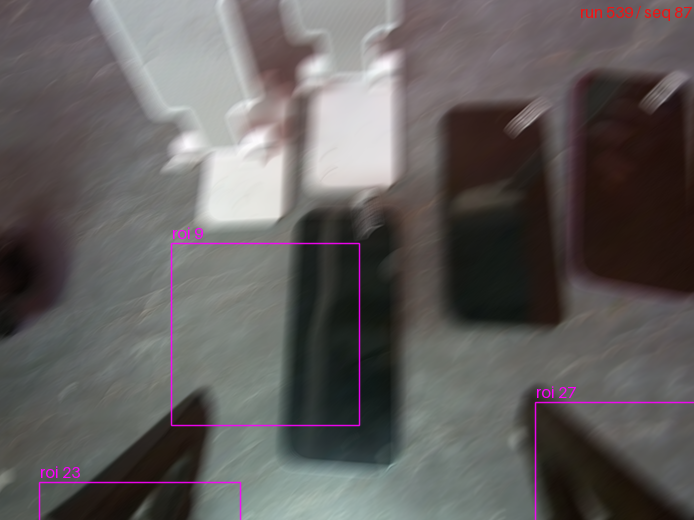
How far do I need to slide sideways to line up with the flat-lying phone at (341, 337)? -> Left: 10 millimeters
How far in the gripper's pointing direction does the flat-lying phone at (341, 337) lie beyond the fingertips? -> ~91 millimeters
